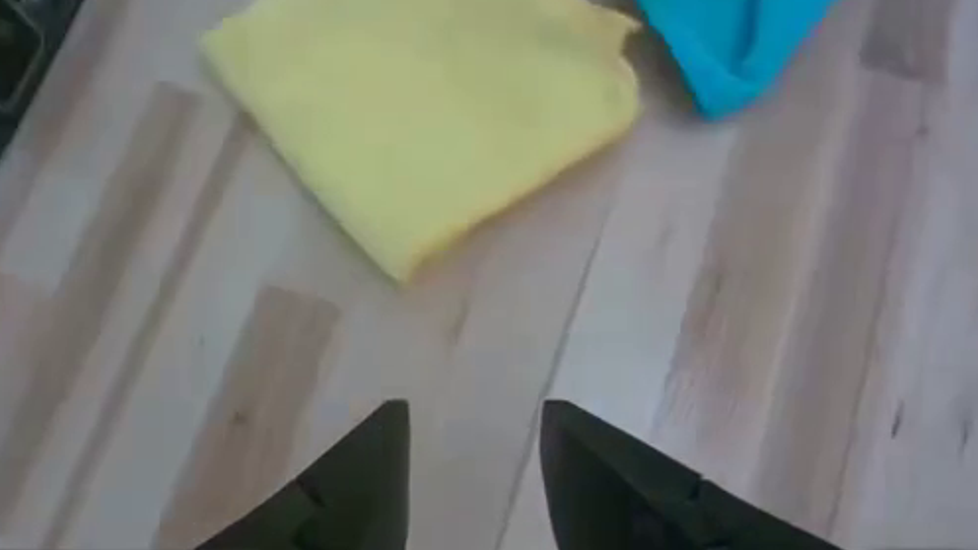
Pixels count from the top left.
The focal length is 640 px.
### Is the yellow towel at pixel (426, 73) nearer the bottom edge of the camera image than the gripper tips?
No.

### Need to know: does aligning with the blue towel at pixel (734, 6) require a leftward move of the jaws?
No.

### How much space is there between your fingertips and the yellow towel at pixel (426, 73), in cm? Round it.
21

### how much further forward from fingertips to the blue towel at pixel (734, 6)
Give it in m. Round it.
0.23

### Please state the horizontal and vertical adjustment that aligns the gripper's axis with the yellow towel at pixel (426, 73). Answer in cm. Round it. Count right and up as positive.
(-1, 5)

